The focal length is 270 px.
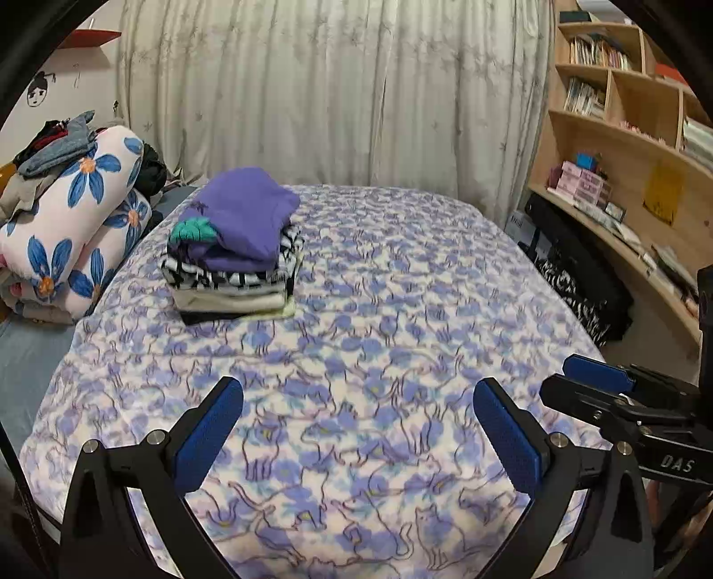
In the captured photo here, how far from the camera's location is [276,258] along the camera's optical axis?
496mm

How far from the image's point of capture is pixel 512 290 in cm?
75.7

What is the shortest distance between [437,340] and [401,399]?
0.182 metres

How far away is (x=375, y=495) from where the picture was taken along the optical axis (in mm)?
313

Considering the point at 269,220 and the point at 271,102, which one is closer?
the point at 269,220

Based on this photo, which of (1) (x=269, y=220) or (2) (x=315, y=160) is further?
(2) (x=315, y=160)

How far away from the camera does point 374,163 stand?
1.332 meters

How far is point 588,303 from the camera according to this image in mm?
852

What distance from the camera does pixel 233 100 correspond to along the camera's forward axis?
99.5cm

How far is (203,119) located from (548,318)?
5.532 ft

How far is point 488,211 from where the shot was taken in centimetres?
131.9

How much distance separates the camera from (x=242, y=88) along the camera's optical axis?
96.5 centimetres

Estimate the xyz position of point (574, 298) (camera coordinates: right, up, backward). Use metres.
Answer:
(0.933, 0.019, -0.896)

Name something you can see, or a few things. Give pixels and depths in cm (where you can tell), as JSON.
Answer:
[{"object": "bed", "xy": [401, 312], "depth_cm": 63.7}, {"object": "wooden bookshelf", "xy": [624, 116]}]

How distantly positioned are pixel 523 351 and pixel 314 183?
1.281m

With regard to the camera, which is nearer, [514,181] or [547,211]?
[547,211]

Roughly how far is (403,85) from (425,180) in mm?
557

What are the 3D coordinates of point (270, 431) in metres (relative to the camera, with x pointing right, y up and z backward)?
(-0.131, -0.199, -0.378)
